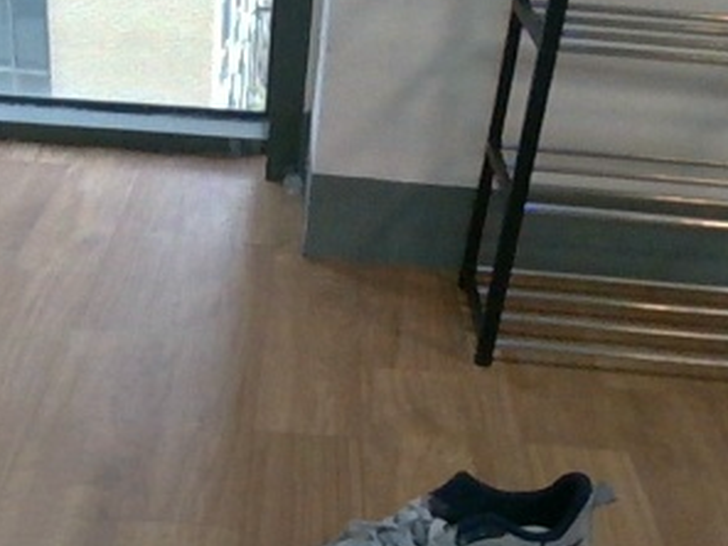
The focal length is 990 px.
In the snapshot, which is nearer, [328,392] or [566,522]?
[566,522]

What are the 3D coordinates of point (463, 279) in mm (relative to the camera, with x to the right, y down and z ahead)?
(122, 9, 1249)

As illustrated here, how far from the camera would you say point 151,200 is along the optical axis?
4.647ft

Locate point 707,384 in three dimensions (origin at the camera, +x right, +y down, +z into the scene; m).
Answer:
(0.359, 0.119, 1.071)

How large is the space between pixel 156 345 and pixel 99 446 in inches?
7.47

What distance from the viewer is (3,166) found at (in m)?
1.496

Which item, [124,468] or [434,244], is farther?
[434,244]

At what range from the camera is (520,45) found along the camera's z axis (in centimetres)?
116.7

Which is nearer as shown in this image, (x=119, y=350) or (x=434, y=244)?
(x=119, y=350)

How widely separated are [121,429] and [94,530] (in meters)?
0.140

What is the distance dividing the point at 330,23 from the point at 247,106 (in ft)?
2.122

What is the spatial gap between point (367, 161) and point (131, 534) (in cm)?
59.2

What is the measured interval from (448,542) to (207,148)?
1.040 metres

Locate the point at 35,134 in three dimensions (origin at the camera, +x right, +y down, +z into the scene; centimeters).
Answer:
(-55.4, -23.4, 162.1)

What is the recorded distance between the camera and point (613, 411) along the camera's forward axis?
3.307 ft

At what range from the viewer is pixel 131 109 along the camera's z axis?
5.649 ft

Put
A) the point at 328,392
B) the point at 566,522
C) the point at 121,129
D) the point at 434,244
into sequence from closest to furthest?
1. the point at 566,522
2. the point at 328,392
3. the point at 434,244
4. the point at 121,129

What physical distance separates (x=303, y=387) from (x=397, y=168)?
34.7 centimetres

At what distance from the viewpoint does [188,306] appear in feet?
3.753

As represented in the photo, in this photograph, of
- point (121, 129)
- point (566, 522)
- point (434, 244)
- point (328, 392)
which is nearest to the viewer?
point (566, 522)

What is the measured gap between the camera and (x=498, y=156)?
1.200 metres

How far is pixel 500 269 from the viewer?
1.062 metres

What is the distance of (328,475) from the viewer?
880 mm
